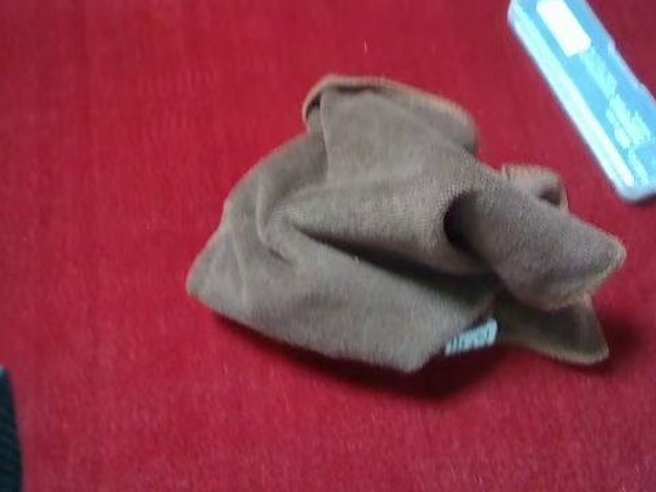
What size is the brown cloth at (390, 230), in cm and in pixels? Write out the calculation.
True size ≈ 15.0 cm
Edge pixels: (243, 178), (589, 300)
Apparent size = sqrt((589 - 243)^2 + (300 - 178)^2) = 367 px
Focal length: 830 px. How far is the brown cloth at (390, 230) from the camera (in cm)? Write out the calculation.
Depth = focal length * true size / apparent size = 830 * 15.0 / 367 = 33.9 cm
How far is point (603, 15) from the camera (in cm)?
46.8
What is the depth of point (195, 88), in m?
0.46
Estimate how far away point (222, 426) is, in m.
0.37
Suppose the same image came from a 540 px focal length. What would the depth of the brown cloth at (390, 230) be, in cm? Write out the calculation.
Depth = focal length * true size / apparent size = 540 * 15.0 / 367 = 22.1 cm
